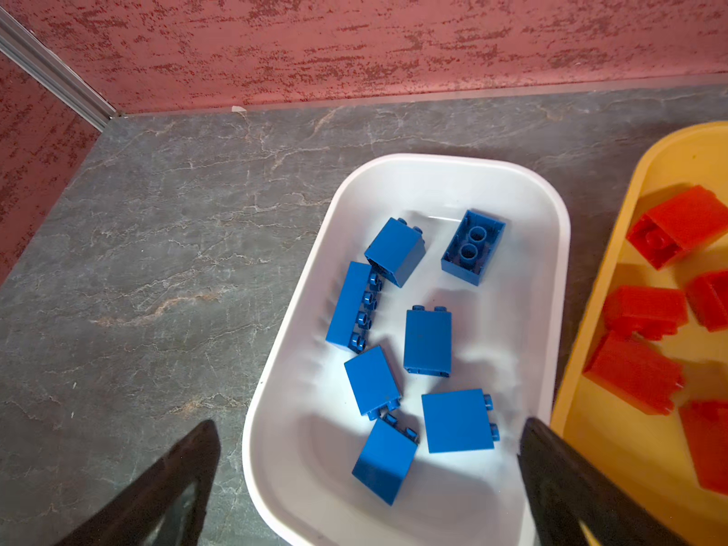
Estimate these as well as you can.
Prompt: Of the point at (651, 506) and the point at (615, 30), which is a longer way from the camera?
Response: Between the point at (651, 506) and the point at (615, 30), the greater distance from the camera belongs to the point at (615, 30).

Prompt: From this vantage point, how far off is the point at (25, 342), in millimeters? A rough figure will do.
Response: Relative to the camera, the point at (25, 342) sits at a depth of 376 mm.

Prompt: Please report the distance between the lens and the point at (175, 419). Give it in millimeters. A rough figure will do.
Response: In this image, the depth of the point at (175, 419) is roughly 283 mm.

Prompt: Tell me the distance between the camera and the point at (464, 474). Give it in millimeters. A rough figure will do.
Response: By my estimate, the point at (464, 474) is 208 mm from the camera.

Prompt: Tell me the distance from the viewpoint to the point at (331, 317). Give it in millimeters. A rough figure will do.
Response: The range from the camera to the point at (331, 317) is 262 mm.

